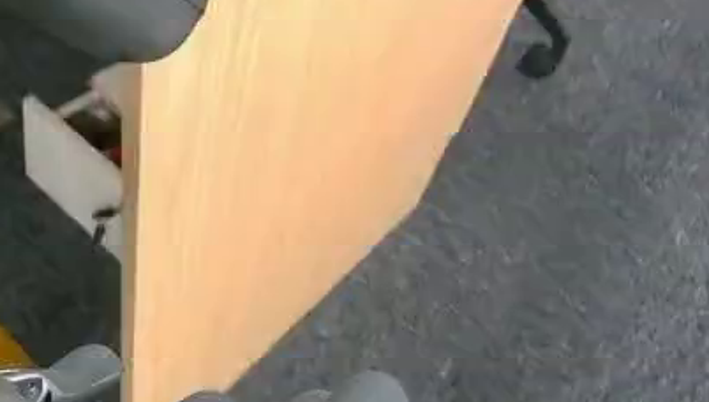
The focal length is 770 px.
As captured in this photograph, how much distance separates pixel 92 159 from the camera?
0.875m

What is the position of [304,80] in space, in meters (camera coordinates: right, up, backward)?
(-0.037, 0.086, -0.545)

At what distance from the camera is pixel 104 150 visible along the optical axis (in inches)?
36.01

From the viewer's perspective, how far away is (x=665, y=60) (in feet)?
4.924

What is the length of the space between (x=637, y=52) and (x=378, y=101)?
0.959 metres

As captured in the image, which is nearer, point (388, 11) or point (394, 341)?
point (388, 11)

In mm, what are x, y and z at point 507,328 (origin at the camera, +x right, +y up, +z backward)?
(188, -163, -1030)

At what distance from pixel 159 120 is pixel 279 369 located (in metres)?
0.539

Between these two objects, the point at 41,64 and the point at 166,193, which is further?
the point at 41,64

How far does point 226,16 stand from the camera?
1.355 ft

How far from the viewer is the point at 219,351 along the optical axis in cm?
76.1

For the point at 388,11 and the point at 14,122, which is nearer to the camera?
the point at 388,11

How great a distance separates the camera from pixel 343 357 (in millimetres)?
935

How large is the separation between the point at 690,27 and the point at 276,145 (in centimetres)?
126.1

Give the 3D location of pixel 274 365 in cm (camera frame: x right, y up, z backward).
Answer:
(-9.6, -19.4, -90.2)

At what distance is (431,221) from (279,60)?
2.100ft

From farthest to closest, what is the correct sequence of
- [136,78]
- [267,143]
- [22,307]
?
1. [22,307]
2. [267,143]
3. [136,78]

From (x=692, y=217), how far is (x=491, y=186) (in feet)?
1.019

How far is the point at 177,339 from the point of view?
0.646 metres

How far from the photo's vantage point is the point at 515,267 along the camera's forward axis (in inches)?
43.25

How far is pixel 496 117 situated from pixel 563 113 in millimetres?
124

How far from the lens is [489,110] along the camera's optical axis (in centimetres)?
129.8

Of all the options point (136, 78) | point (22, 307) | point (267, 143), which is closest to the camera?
point (136, 78)
